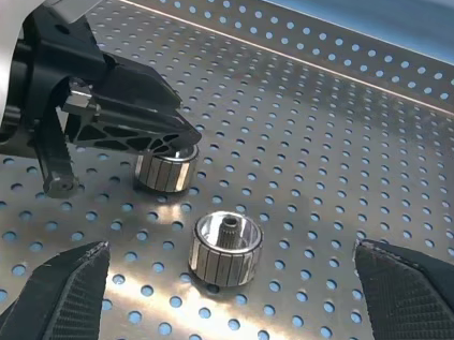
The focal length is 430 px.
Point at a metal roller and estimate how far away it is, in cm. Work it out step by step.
Location: (228, 238)
Endpoints: (219, 285), (232, 212)
Size in pixels = √((232 − 219)² + (285 − 212)²) = 74 px
Real size ≈ 3.9 cm
Distance = focal length × real size ÷ size in pixels = 430 × 3.9 ÷ 74 = 22.7 cm
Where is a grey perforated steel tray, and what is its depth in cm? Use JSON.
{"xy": [345, 136], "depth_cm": 34.4}
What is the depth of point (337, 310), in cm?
23.3
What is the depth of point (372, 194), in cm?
30.4
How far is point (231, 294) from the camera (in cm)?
22.5
